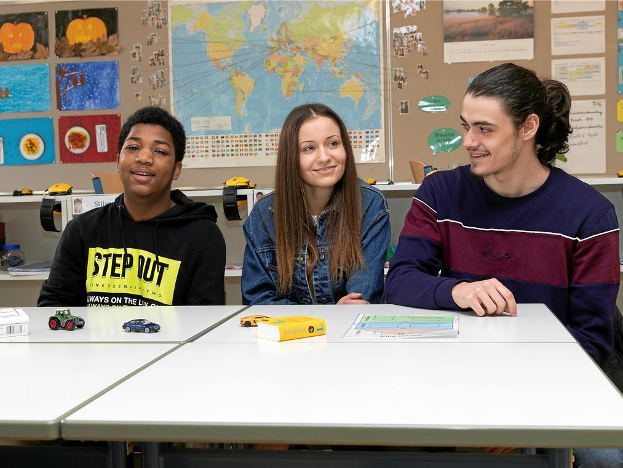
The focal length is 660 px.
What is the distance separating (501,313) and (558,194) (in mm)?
438

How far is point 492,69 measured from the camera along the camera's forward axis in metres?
1.78

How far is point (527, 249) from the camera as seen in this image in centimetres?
167

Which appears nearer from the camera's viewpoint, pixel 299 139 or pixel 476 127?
pixel 476 127

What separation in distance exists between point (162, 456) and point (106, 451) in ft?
0.34

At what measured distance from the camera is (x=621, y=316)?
5.21 feet

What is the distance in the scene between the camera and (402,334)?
124 cm

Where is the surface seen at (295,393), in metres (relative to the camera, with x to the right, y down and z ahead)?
(-0.02, 0.21, 0.88)

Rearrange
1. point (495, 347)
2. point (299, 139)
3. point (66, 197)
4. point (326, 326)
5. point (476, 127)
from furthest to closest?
point (66, 197) > point (299, 139) > point (476, 127) > point (326, 326) > point (495, 347)

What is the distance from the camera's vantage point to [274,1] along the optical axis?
321 centimetres

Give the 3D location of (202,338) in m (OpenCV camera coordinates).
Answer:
(-0.21, 0.20, 1.28)

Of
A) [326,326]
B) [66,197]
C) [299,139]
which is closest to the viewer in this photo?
[326,326]

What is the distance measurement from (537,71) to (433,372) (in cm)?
247

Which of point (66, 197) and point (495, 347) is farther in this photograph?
point (66, 197)

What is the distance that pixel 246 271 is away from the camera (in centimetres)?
208

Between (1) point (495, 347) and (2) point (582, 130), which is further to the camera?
(2) point (582, 130)

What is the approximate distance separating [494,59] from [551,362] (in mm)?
2358

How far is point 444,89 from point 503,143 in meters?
1.47

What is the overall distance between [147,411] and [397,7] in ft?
8.85

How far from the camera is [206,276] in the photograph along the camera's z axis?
2057 mm

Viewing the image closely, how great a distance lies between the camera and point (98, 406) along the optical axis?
0.85 metres

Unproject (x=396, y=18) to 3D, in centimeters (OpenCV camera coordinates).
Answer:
(40, -101, 312)

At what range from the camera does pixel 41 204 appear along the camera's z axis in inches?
121
